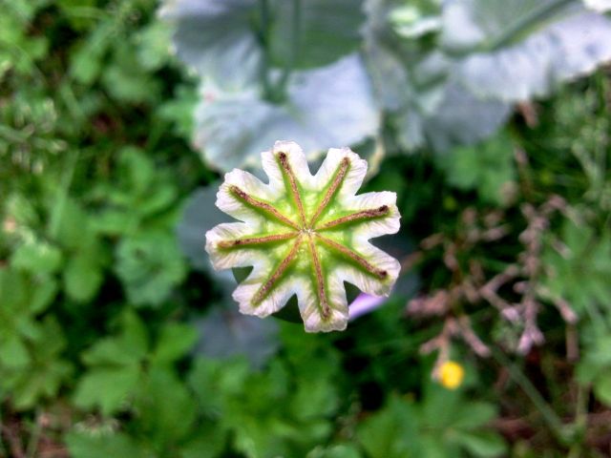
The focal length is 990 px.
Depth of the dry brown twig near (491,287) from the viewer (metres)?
It's roughly 0.396 m from the lens.
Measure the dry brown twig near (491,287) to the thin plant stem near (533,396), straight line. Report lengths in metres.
approx 0.046 m
